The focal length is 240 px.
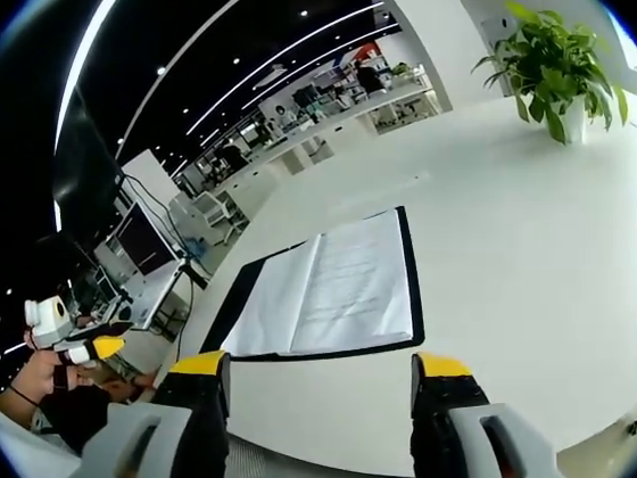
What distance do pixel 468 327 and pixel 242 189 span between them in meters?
3.03

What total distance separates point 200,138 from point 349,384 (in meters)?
6.08

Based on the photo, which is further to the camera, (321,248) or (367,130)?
(367,130)

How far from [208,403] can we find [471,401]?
11.7cm

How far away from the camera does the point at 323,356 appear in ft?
1.01

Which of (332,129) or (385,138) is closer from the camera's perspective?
(385,138)

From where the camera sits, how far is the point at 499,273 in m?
0.25

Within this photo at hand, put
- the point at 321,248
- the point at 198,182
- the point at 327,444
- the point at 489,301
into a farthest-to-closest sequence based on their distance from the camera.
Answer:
the point at 198,182
the point at 321,248
the point at 489,301
the point at 327,444

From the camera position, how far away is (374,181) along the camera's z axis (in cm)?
67.1

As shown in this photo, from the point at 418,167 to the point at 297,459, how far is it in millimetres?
679

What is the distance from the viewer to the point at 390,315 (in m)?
0.29

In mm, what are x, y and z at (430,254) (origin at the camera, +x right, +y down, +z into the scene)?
(176, 22, 349)

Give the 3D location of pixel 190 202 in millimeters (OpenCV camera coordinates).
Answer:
(-2031, -613, 3414)

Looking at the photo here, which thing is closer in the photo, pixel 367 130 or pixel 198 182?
pixel 367 130

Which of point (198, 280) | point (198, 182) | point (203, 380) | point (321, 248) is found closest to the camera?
point (203, 380)

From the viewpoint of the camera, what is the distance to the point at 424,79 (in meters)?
3.50

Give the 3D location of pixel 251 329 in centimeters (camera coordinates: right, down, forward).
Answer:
(-13.1, 17.7, 43.5)

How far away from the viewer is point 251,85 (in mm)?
5026

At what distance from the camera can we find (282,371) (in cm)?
32.1

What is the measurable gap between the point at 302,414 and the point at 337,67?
5618mm

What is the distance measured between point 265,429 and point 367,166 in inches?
30.95

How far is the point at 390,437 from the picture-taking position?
0.17m

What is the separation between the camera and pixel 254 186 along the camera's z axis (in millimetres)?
2849
